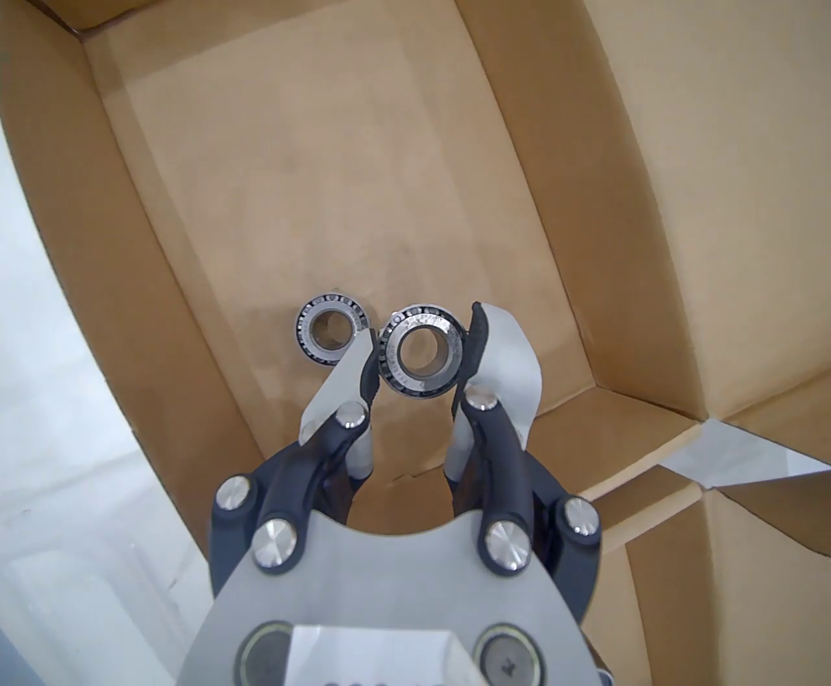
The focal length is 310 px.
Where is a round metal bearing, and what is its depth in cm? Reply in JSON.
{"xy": [434, 377], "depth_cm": 12.3}
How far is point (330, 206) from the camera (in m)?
0.163
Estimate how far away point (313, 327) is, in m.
0.157
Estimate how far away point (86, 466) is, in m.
0.162
